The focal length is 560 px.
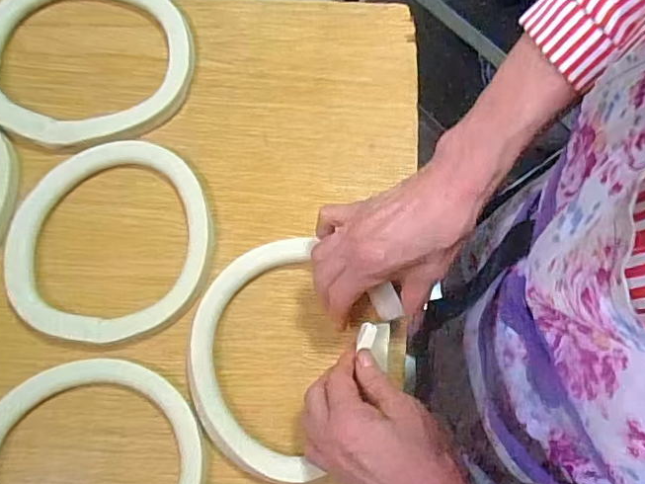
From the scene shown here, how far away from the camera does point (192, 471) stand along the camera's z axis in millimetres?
425

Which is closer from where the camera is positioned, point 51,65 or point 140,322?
point 140,322

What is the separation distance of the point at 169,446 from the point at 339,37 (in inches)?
15.77

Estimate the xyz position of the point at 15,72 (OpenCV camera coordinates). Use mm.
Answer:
(-294, -162, 558)

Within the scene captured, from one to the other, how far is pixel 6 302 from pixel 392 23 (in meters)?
0.431

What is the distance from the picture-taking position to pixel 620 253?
154 millimetres

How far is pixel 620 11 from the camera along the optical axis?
1.044 feet

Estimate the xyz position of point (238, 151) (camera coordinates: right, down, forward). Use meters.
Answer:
(-0.076, -0.082, 0.515)

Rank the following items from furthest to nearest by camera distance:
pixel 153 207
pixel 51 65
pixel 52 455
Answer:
pixel 51 65, pixel 153 207, pixel 52 455

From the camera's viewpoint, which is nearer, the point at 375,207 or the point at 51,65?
the point at 375,207

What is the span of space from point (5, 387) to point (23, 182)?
17.9 centimetres

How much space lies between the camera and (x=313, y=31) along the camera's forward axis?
55.9 cm

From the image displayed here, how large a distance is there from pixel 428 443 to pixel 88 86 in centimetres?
44.7

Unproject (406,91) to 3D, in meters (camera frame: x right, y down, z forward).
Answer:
(0.079, -0.141, 0.524)

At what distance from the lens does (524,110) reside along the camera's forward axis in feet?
1.137

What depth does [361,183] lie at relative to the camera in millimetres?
497

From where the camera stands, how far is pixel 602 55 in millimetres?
328

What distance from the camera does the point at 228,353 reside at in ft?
1.490

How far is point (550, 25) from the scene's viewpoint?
1.113 ft

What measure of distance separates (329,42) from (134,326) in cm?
32.0

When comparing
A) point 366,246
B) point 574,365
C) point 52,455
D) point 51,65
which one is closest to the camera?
point 574,365

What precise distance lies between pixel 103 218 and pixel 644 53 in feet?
1.417
